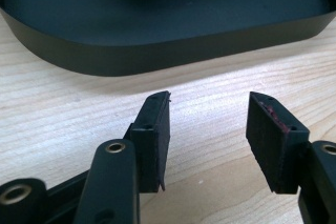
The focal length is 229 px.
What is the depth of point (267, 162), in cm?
8.4
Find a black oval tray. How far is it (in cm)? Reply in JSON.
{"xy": [174, 50], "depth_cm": 14.2}
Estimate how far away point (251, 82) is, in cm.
16.7
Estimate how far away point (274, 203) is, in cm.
12.7
